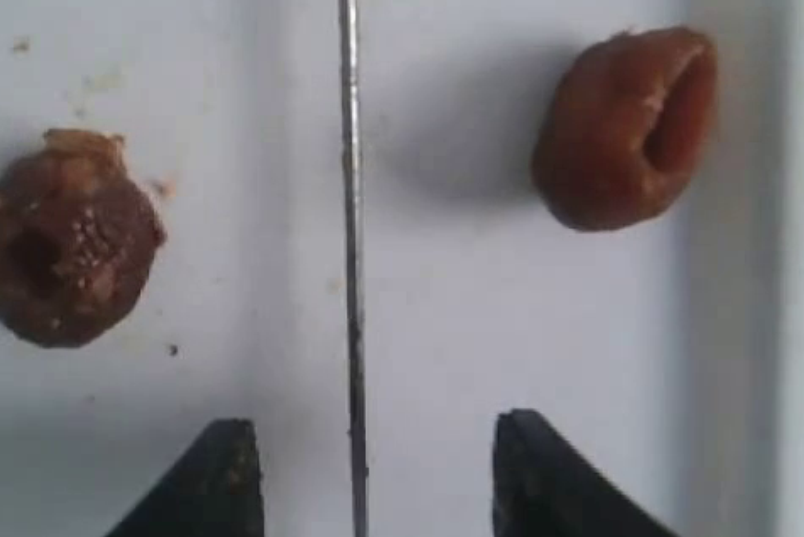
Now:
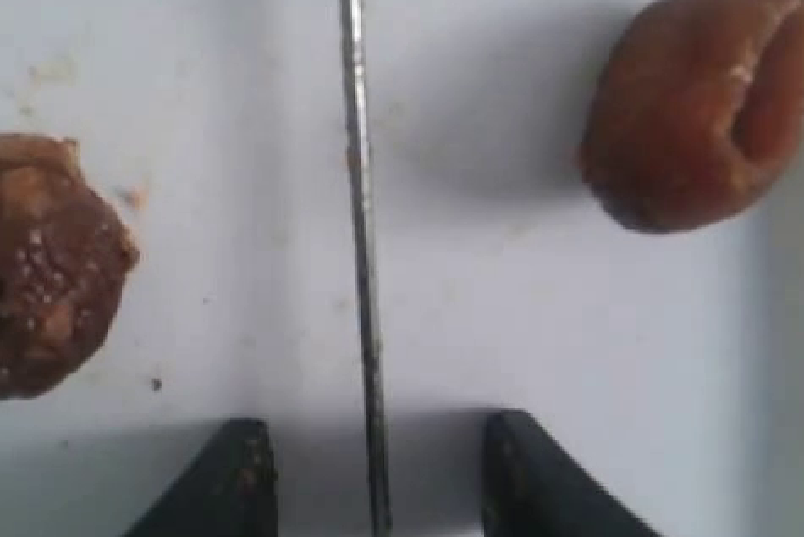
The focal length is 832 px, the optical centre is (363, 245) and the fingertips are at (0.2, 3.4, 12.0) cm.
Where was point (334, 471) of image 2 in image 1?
[322, 429]
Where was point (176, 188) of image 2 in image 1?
[200, 183]
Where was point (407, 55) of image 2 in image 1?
[394, 80]
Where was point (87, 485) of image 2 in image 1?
[112, 435]
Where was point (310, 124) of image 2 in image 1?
[312, 134]
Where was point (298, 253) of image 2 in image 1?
[298, 241]
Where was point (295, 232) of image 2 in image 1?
[296, 224]
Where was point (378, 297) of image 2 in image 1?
[363, 276]
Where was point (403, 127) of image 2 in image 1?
[388, 137]
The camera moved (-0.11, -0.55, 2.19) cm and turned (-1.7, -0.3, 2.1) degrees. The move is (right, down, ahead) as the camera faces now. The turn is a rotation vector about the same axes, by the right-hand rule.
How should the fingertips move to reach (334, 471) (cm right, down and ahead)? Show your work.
Match in image 1: (322, 429)
Lens distortion: small
With the camera's turn undone = (322, 429) rotated by (1.7, 0.3, -2.1) degrees = (333, 405)
Parallax in y = 405 - 471 = -66 px
Pixels from centre = 405 - 245 = 160 px
Depth = (focal length * move down - pixels from centre * move ahead) / parallax = (832 * (-0.55) - 160 * 2.19) / (-66) = (-457.6 - 350.4) / (-66) = -808 / (-66) = 12.2 cm
Right of the camera = (x - centre x) * depth / focal length = (334 - 363) * 12.2 / 832 = -0.4 cm
Down from the camera = (y - centre y) * depth / focal length = (471 - 245) * 12.2 / 832 = 3.3 cm
Offset = (right, down, depth) - fingertips = (-0.4, 3.3, 12.2) - (0.2, 3.4, 12.0) = (-0.6, -0.1, 0.2) cm
Would the fingertips close on that exact spot? yes
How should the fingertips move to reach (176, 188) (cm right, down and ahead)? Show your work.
Match in image 1: (200, 183)
Lens distortion: small
With the camera's turn undone = (200, 183) rotated by (1.7, 0.3, -2.1) degrees = (201, 164)
Parallax in x = 201 - 176 = 25 px
Pixels from centre = 201 - 363 = -162 px
Depth = (focal length * move right - pixels from centre * move ahead) / parallax = (832 * (-0.11) - (-162) * 2.19) / 25 = (-91.52 - (-354.78)) / 25 = 263.26 / 25 = 10.5 cm
Right of the camera = (x - centre x) * depth / focal length = (176 - 363) * 10.5 / 832 = -2.4 cm
Down from the camera = (y - centre y) * depth / focal length = (188 - 245) * 10.5 / 832 = -0.7 cm
Offset = (right, down, depth) - fingertips = (-2.4, -0.7, 10.5) - (0.2, 3.4, 12.0) = (-2.6, -4.1, -1.5) cm
Would the fingertips close on that exact spot? no
